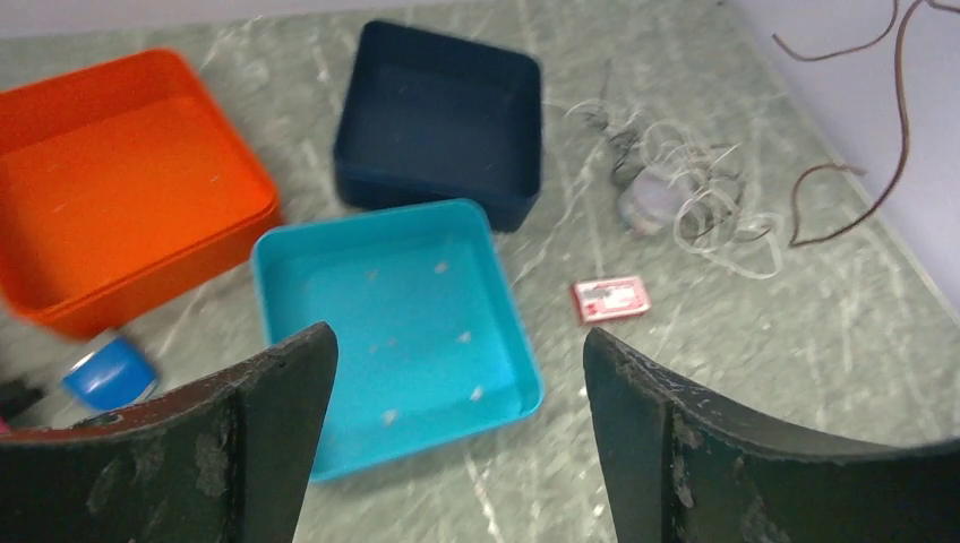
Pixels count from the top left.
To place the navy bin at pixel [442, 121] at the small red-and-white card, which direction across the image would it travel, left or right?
right
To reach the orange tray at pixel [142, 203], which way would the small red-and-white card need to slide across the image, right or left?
left
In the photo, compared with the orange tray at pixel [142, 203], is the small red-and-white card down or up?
down
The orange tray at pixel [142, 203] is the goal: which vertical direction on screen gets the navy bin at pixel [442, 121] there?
down
